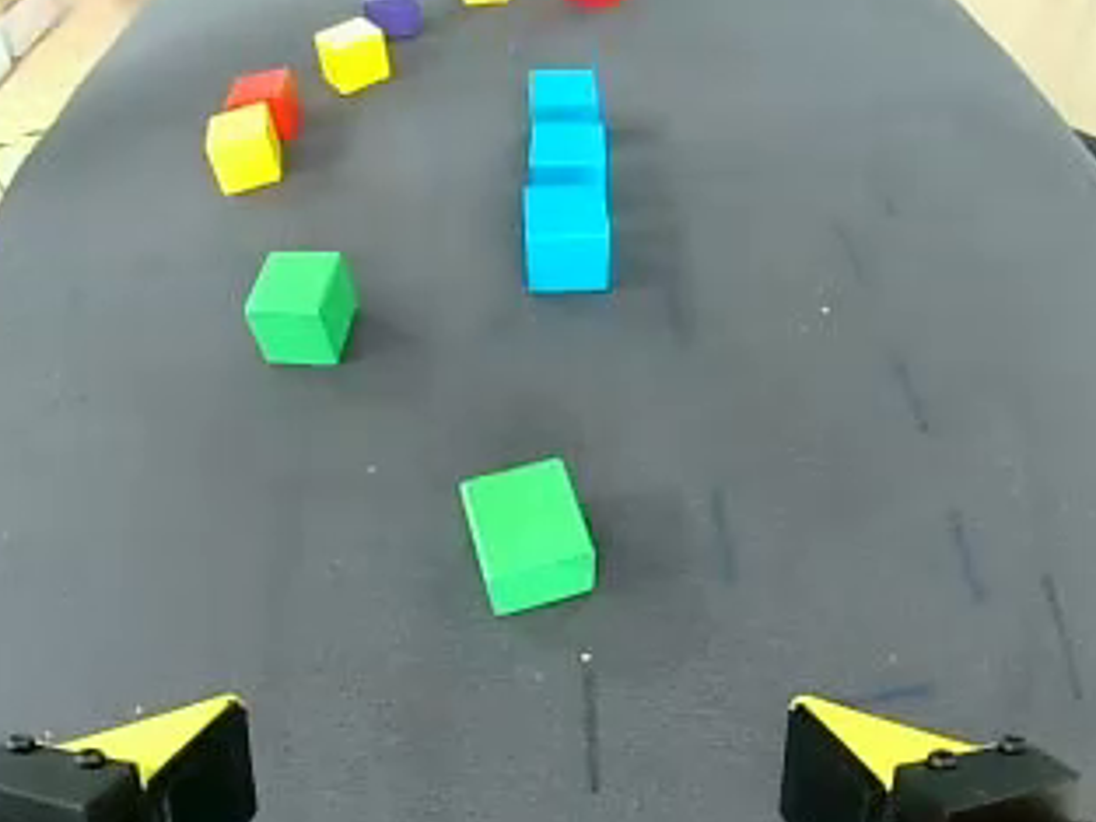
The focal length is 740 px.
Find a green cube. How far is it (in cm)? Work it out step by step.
Pixel: (526, 519)
Endpoints: (512, 471), (549, 602)
Span in the image = √((549 − 512)² + (602 − 471)²) = 136 px
Actual span ≈ 3.8 cm
Distance from the camera = focal length × actual span ÷ span in the image = 740 × 3.8 ÷ 136 = 20.7 cm
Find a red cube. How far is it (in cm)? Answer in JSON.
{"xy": [267, 89], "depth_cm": 32.6}
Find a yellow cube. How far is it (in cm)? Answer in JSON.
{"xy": [355, 54], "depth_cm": 35.3}
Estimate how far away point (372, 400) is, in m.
0.26
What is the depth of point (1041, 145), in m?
0.34
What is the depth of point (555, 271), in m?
0.27
